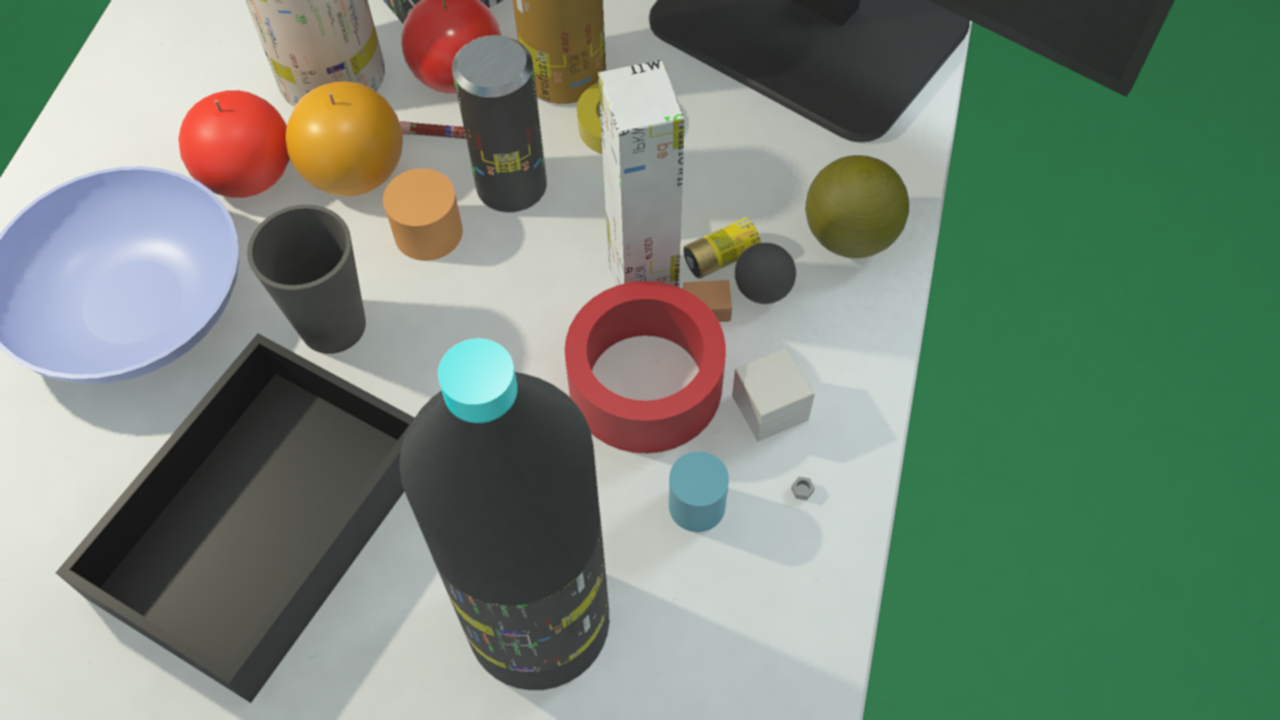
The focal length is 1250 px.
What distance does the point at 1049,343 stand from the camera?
1896mm

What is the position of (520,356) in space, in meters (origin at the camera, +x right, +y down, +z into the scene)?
(-0.082, -0.002, 0.861)

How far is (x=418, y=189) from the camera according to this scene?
880 millimetres

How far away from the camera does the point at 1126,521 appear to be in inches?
68.94

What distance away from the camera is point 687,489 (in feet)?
2.509

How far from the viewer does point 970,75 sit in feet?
7.098

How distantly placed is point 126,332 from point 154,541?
0.531 feet

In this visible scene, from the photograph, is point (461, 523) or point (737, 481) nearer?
point (461, 523)

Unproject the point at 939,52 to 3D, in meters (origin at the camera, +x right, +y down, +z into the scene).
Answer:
(0.235, -0.241, 0.983)

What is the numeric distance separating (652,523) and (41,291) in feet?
1.506

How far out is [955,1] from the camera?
89.3 centimetres

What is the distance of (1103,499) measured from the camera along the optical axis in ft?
5.801

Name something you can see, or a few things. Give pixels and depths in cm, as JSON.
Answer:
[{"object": "bottle", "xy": [511, 516], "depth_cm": 53.7}, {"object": "cylinder", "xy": [698, 491], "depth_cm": 76.4}]

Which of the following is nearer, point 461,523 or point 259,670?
point 461,523

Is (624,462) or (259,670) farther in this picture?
(624,462)

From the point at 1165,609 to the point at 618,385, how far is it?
115.2 cm

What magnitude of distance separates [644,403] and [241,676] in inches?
11.27

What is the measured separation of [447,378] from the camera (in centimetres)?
49.7
